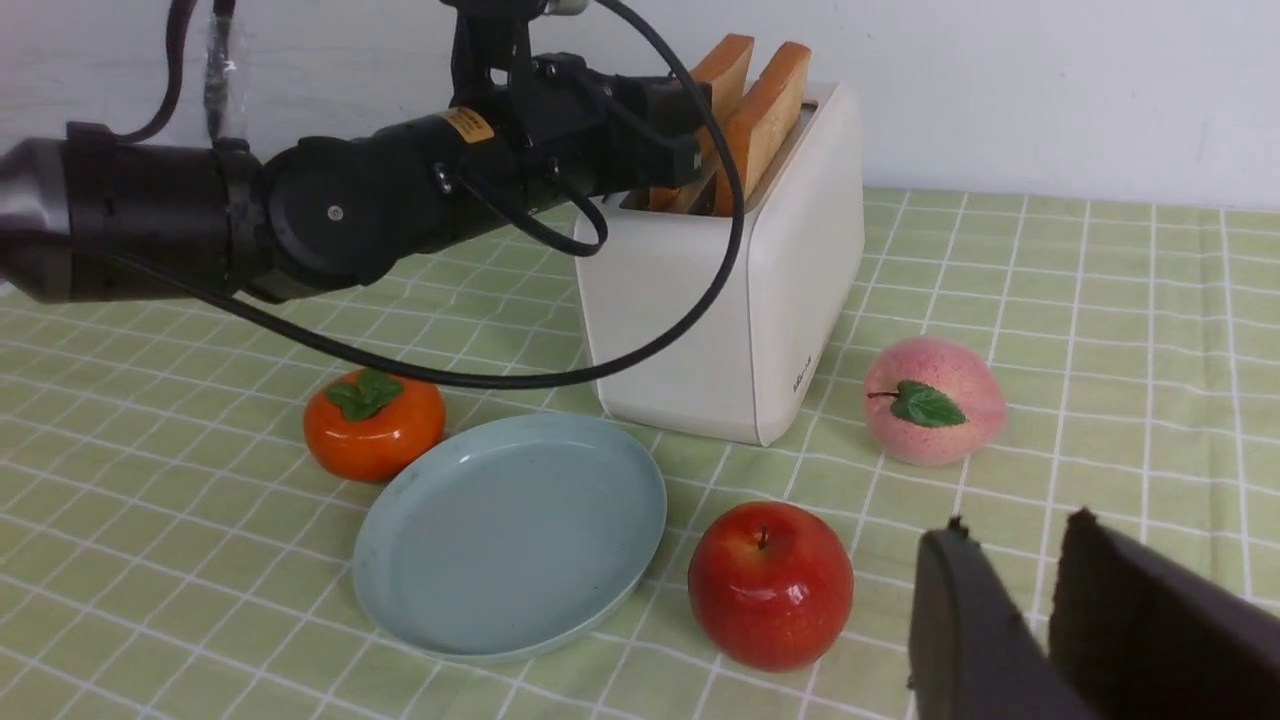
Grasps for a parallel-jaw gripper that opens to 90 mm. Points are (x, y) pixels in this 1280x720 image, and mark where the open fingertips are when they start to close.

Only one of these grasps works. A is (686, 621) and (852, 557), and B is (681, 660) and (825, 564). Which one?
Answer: A

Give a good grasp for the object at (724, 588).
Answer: [[680, 599], [863, 581]]

